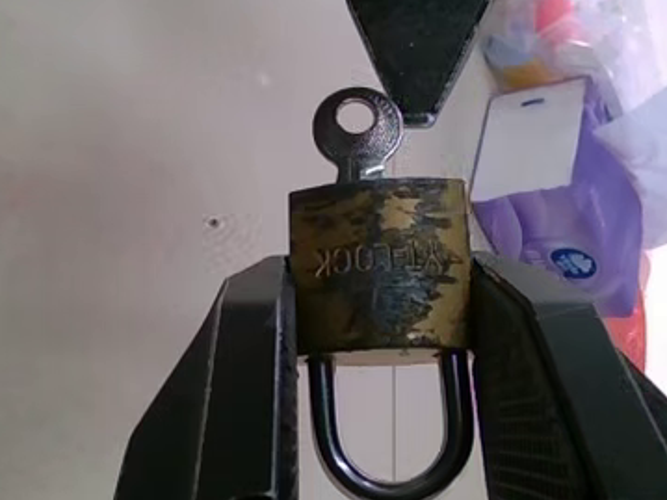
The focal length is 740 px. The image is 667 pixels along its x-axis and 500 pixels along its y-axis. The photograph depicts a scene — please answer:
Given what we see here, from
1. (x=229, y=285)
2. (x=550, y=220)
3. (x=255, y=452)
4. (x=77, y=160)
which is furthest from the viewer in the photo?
(x=550, y=220)

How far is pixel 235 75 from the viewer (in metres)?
0.266

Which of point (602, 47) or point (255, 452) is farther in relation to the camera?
point (602, 47)

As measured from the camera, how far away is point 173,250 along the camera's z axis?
0.223m

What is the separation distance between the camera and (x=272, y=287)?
88 mm

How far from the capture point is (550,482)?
67 millimetres

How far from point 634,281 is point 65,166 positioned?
354mm

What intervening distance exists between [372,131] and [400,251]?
25 millimetres

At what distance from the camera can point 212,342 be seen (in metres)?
0.076

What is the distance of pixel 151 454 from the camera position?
2.50 inches

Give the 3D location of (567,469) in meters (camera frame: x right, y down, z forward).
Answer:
(0.020, 0.019, 0.064)

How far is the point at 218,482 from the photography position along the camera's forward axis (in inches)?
2.42

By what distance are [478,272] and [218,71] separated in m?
0.186

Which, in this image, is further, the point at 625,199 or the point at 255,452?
the point at 625,199

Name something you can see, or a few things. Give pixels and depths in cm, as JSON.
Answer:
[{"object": "brass padlock", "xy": [379, 266], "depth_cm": 9.2}]

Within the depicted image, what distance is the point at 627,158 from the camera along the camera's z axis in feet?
1.384

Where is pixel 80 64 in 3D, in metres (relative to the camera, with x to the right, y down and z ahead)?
(-0.071, -0.052, 0.199)

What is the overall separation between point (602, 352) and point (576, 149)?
0.368 m
